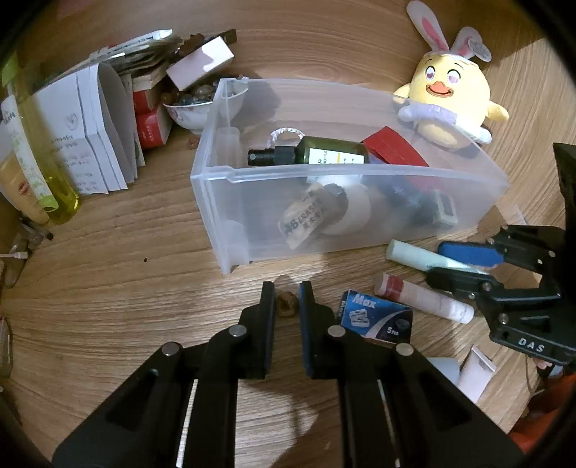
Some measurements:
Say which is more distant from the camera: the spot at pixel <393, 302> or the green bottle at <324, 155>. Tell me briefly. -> I think the green bottle at <324, 155>.
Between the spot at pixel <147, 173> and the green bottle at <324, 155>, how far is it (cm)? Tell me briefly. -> Around 18.1cm.
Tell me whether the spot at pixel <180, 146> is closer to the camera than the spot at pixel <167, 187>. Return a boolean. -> false
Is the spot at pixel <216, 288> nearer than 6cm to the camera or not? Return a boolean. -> false
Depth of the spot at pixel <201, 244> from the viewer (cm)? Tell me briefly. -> I'd say 14.8cm.
